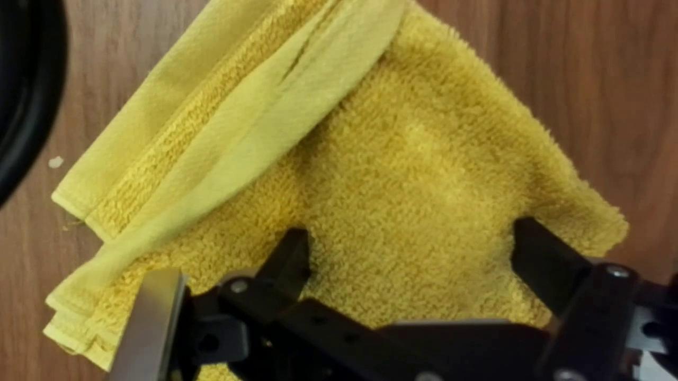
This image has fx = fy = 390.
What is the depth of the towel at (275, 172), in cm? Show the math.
Real size ≈ 19.3 cm
Endpoints: (52, 194), (558, 145)
Apparent size = √((558 − 52)² + (194 − 145)²) = 508 px
Depth = focal length × real size / apparent size = 390 × 19.3 / 508 = 14.8 cm
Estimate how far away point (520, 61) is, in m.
0.157
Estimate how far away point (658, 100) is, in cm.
16.3
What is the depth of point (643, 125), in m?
0.164
